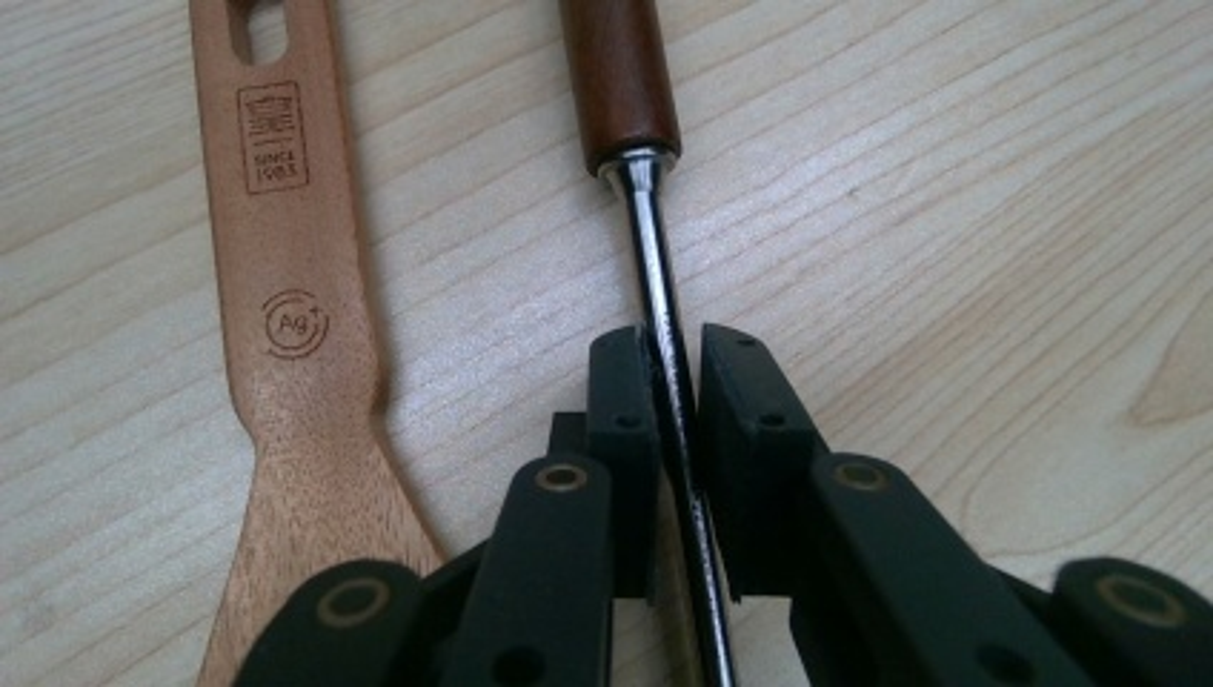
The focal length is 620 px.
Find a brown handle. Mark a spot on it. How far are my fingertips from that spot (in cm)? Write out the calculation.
Where the fingertips would meet: pixel (660, 385), depth ~ 11.4 cm
Brown handle: pixel (639, 121), depth ~ 9.0 cm
Ahead = object depth - fingertip depth = 9.0 - 11.4 = -2.4 cm
Right of the fingertips ~ -0.5 cm
Down from the fingertips ~ -4.0 cm
Total distance = sqrt(ahead**2 + right**2 + down**2) = sqrt((-2.4)**2 + (-0.5)**2 + (-4.0)**2) = 4.7 cm
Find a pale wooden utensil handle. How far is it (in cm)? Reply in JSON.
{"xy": [330, 513], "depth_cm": 10.1}
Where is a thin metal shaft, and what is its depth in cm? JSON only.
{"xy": [633, 173], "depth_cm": 9.2}
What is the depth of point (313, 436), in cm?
10.2
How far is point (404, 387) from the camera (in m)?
0.111
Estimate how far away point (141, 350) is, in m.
0.109
